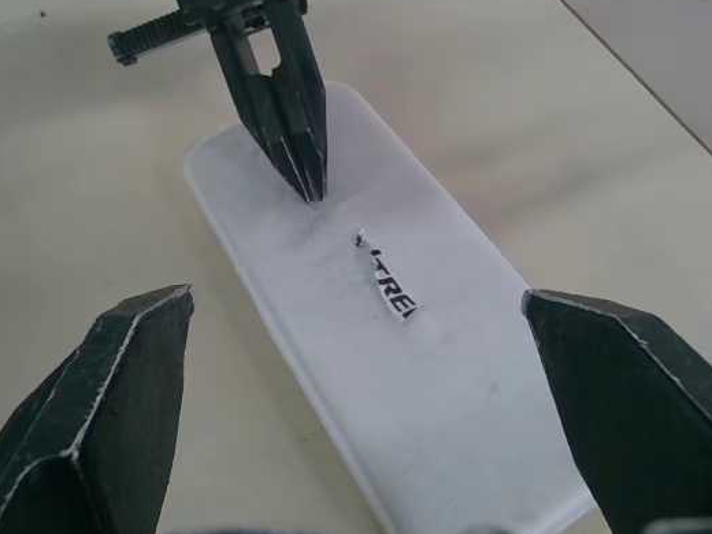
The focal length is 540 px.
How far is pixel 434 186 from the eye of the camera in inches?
9.09

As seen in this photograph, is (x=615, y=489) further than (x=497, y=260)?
No

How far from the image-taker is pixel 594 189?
246mm

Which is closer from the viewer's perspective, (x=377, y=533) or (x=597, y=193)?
(x=377, y=533)

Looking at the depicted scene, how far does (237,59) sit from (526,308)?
0.15m

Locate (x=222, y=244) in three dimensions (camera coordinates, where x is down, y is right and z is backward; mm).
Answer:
(-10, -57, -228)

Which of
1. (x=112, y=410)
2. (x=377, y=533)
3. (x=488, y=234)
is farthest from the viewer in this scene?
(x=488, y=234)

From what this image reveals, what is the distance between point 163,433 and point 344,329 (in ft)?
0.41

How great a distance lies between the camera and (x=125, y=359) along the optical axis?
0.07 metres

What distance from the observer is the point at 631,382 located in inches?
2.88

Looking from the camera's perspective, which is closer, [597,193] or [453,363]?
[453,363]

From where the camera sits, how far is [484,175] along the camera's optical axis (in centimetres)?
24.4

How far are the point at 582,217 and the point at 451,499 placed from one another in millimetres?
131

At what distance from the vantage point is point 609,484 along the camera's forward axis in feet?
0.26

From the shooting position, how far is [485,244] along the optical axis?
0.718 ft

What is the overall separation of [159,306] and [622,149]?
242mm

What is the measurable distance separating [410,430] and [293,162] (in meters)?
0.10

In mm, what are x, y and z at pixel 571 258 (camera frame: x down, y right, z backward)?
(-4, 88, -227)

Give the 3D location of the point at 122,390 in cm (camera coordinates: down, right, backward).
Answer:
(1.5, -2.9, -6.6)

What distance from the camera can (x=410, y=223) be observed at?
222 mm

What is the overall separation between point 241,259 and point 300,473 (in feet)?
0.28

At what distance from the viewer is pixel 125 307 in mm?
80

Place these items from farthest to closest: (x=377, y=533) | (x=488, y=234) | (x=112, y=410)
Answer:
1. (x=488, y=234)
2. (x=377, y=533)
3. (x=112, y=410)
